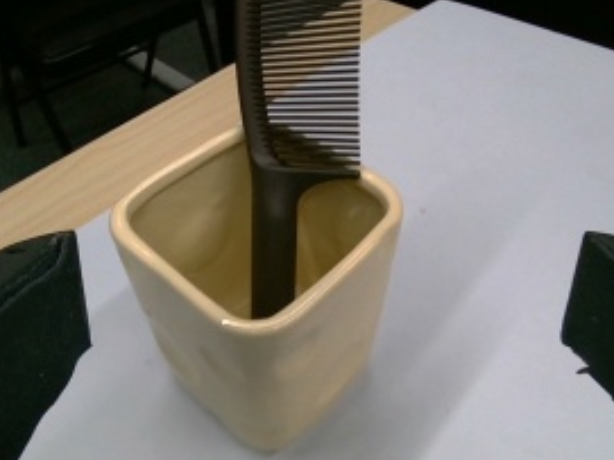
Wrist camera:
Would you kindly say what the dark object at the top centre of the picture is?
It is a comb with fine teeth.

From the camera's point of view, is the surface at column 395, row 23 more than 90 cm away? (yes/no)
No.

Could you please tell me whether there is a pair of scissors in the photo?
No, there isn't.

Estimate how far from the lens the cup at pixel column 263, row 350 is.
14.4 cm.

How far off is the cup at pixel column 263, row 350 from the comb at pixel column 302, row 78?
10.0 cm.

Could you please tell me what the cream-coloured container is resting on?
A pale, flat tabletop surface.

Tell me the distance between the camera and the comb at pixel column 302, row 78.
18.3 cm.

